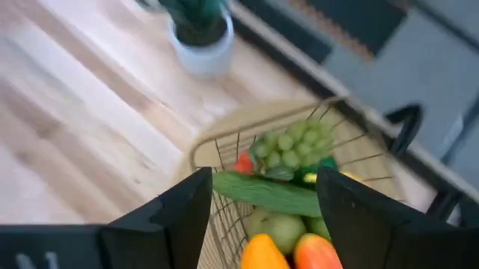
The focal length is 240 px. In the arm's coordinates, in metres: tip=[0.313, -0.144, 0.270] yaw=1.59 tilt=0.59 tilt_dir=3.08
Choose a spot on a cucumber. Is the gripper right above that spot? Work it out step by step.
Cucumber: at (287, 199)
Going straight down, the gripper lands at: (241, 186)
Gap right in the image ≈ 0.055 m
Gap up in the image ≈ -0.016 m
Image right, in the arm's axes = (cos(yaw), sin(yaw)) = (cos(1.59), sin(1.59)) = (-0.019, 1.000)
Image up, in the arm's axes = (-sin(yaw), cos(yaw)) = (-1.000, -0.019)
Move = gap right * image right + gap up * image up = 0.055 * (-0.019, 1.000) + (-0.016) * (-1.000, -0.019) = (0.015, 0.055) m
Goal = tip + move = (0.313, -0.144) + (0.015, 0.055) = (0.328, -0.089) m
Distance to move = sqrt(0.015^2 + 0.055^2) = 0.057 m
Lined up (within 0.02 m)? 0.057 >= 0.02, so no
